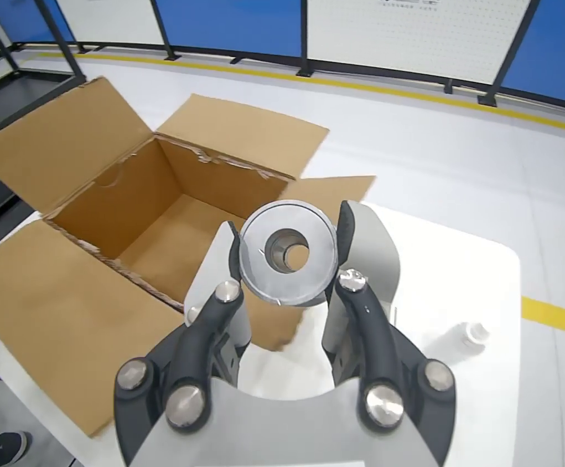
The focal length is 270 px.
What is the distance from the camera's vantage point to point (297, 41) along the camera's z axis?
210.9 cm

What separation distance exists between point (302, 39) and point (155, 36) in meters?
1.494

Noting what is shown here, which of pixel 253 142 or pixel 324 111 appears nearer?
pixel 253 142

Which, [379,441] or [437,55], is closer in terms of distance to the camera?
[379,441]

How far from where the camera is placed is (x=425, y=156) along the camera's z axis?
4.882 ft

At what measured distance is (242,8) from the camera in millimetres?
2038

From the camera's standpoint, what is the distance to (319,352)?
0.405 meters

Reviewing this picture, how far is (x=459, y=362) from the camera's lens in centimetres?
37.4

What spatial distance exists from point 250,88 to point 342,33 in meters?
0.849

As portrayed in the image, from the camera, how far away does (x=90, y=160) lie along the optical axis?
0.433 m

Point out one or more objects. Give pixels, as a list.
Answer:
- metal ring (289, 288)

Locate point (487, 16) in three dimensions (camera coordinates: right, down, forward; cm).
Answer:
(132.1, -138.8, 144.4)

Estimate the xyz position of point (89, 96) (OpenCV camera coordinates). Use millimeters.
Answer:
(-316, -220, 427)

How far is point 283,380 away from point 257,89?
7.096ft

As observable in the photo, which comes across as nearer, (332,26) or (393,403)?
(393,403)

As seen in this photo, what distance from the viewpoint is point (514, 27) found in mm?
1419

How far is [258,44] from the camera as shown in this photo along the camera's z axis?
87.87 inches

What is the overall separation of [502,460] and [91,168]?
0.703m
